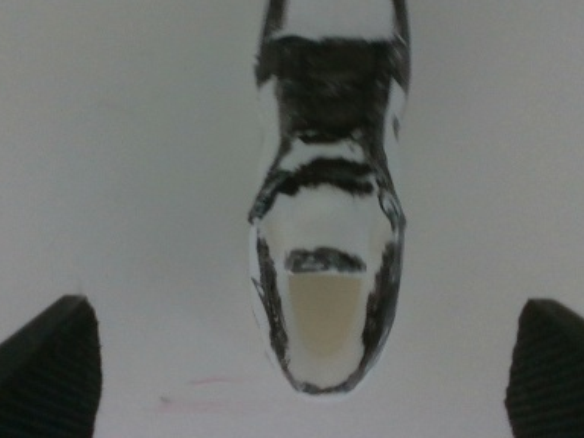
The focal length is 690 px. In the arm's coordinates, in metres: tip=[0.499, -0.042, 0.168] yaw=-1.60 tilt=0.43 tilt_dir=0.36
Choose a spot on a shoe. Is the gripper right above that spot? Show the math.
Shoe: pixel (329, 180)
Spot straight below the gripper: (339, 283)
Gap right in the picture ≈ -0.004 m
Gap up in the picture ≈ 0.030 m
Picture right, in the arm's axes = (cos(yaw), sin(yaw)) = (cos(-1.60), sin(-1.60)) = (-0.029, -1.000)
Picture up, in the arm's axes = (-sin(yaw), cos(yaw)) = (1.000, -0.029)
Move = gap right × picture right + gap up × picture up = -0.004 × (-0.029, -1.000) + 0.030 × (1.000, -0.029) = (0.030, 0.003) m
Target = tip + move = (0.499, -0.042) + (0.030, 0.003) = (0.529, -0.039) m
Distance to move = √(0.030² + 0.003²) = 0.030 m
Lined up (within 0.02 m)? 0.030 ≥ 0.02, so no
